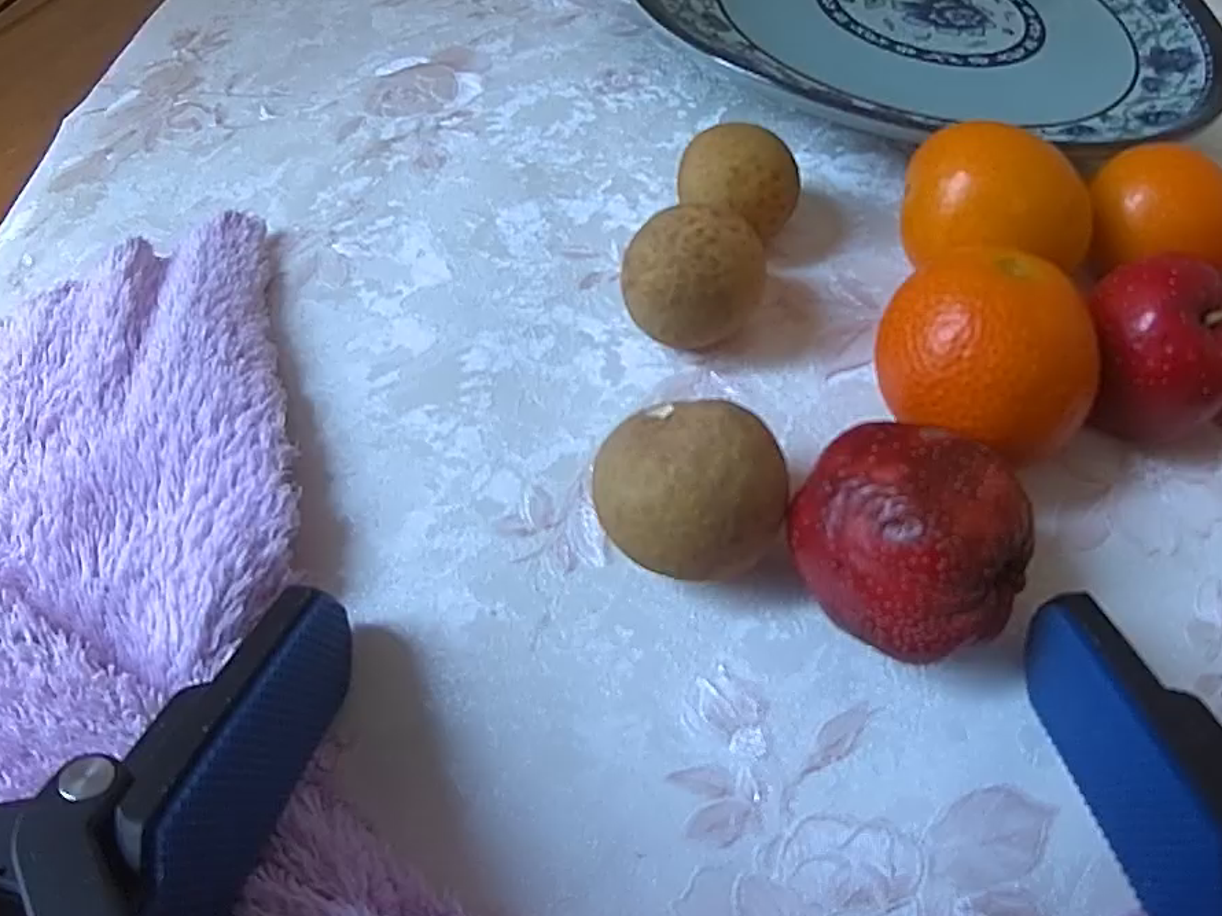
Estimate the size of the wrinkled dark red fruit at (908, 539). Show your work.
Physical span ≈ 2.8 cm
Edges: (865, 640), (955, 434)
Span in pixels = √((955 − 865)² + (640 − 434)²) = 225 px
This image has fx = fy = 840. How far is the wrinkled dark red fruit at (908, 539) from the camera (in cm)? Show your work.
Distance = focal length × physical span ÷ span in pixels = 840 × 2.8 ÷ 225 = 10.5 cm
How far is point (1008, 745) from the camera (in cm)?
10.3
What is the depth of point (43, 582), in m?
0.105
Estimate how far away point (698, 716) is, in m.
0.107
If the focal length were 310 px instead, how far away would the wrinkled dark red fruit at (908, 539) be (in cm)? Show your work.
Distance = focal length × physical span ÷ span in pixels = 310 × 2.8 ÷ 225 = 3.9 cm
